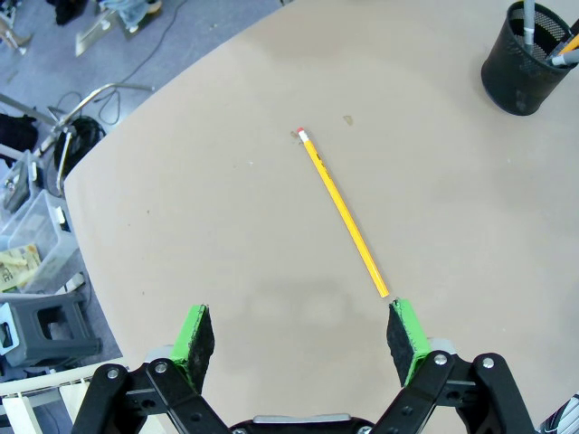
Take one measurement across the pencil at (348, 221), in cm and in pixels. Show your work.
Physical size: about 18.5 cm
Edges: (301, 128), (386, 295)
Size in pixels = sqrt((386 - 301)^2 + (295 - 128)^2) = 187 px
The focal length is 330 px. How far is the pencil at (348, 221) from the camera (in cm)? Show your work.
Distance from the camera = focal length * physical size / size in pixels = 330 * 18.5 / 187 = 32.6 cm
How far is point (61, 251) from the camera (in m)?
1.42
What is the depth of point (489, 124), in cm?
28.7
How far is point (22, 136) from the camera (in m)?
1.60
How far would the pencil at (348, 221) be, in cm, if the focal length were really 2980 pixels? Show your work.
Distance from the camera = focal length * physical size / size in pixels = 2980 * 18.5 / 187 = 294.8 cm
